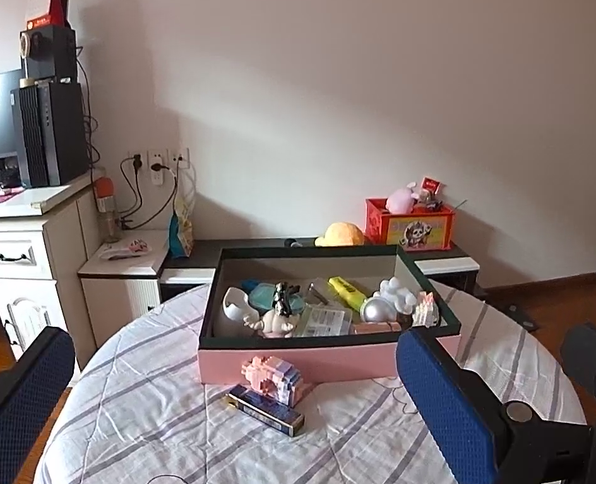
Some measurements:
how far away is the spot at [33, 409] from the camera in this shot
A. 4.3 inches
B. 1.8 inches
C. 2.8 inches
D. 1.2 inches
Answer: C
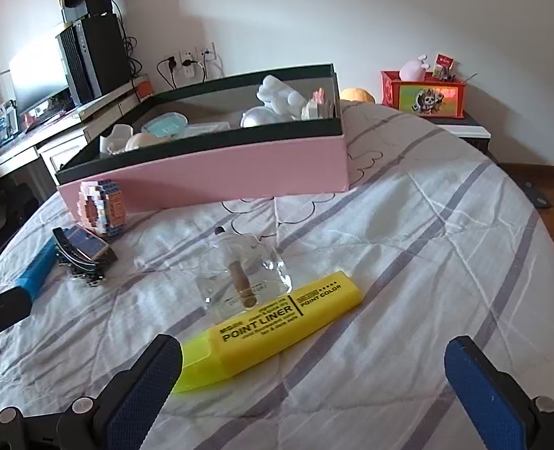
how far away is the spot at [277, 311] from the camera in this shot
A. 3.4 inches
B. 5.6 inches
Answer: B
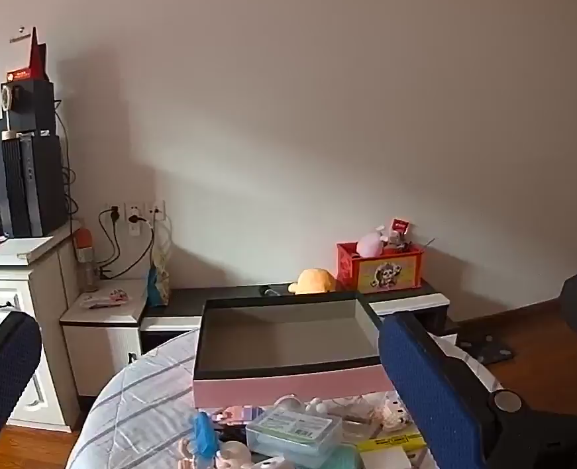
how far away is the spot at [216, 191] from the camera in this shot
A. 264.6 inches
B. 103.9 inches
C. 65.1 inches
D. 165.8 inches
Answer: C
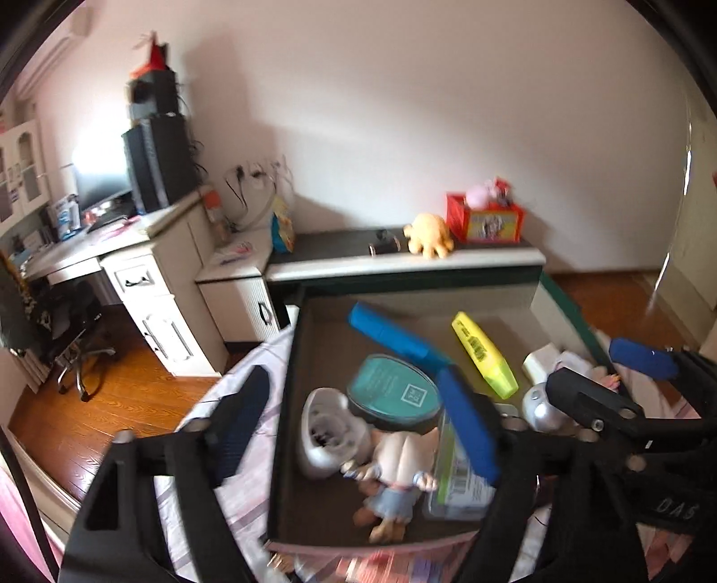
how far away is the spot at [231, 254] from the camera in this shot
A. 82.1 inches
B. 41.3 inches
Answer: B
